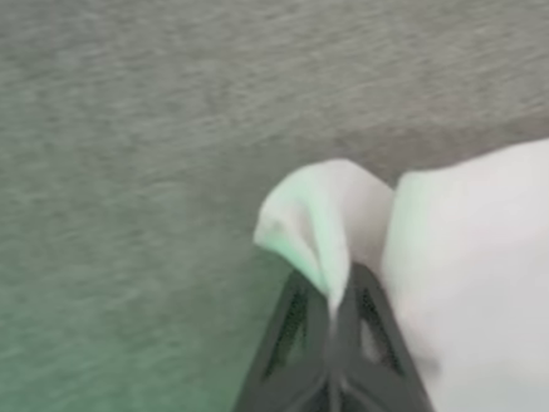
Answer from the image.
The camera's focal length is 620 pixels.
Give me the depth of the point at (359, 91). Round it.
13 cm.
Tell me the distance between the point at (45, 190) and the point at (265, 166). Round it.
4 cm.
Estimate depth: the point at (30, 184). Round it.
12 cm.
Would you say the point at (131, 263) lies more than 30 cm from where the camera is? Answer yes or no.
No.
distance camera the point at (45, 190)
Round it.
12 cm.
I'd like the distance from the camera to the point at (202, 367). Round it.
12 cm.
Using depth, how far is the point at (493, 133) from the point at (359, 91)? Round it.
3 cm.
